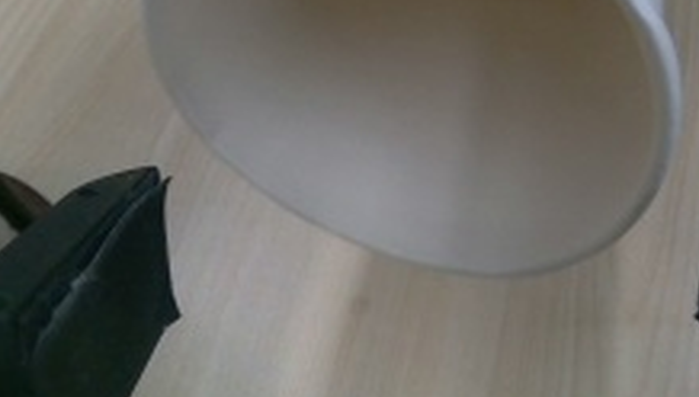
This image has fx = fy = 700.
1. How far do you reckon point [325, 238] is from point [97, 270]?
1. 0.289 metres
2. 0.153 metres
3. 0.081 metres
4. 0.547 metres
2. 0.153 metres
2. Q: distance between point [623, 353] and point [367, 312]?
1. 0.272 metres
2. 0.145 metres
3. 0.509 metres
4. 0.078 metres
4. 0.078 metres
3. depth of point [158, 136]
1. 1.001 metres
2. 0.491 metres
3. 2.042 metres
4. 0.240 metres
4. 0.240 metres
4. Is point [623, 353] at less than 0.096 metres from the camera?
1. No
2. Yes
1. No
5. What's the range from the camera to point [325, 238]?
1. 0.224 metres
2. 0.637 metres
3. 0.378 metres
4. 0.133 metres
1. 0.224 metres
6. Tell me the distance between point [476, 376] and point [78, 88].
1. 0.102 metres
2. 0.167 metres
2. 0.167 metres
